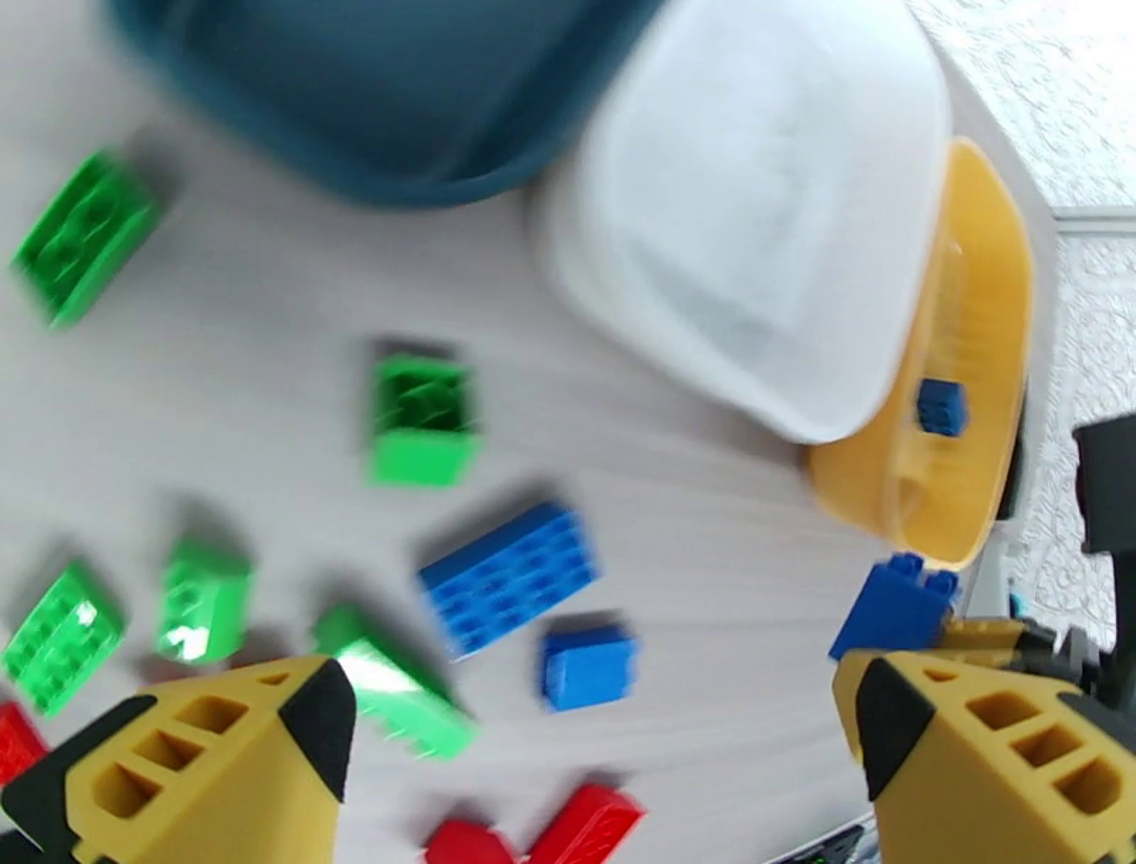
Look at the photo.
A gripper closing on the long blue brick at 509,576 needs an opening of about 3.7 centimetres.
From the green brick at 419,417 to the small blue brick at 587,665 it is 12.5 centimetres.
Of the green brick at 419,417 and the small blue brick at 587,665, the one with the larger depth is the small blue brick.
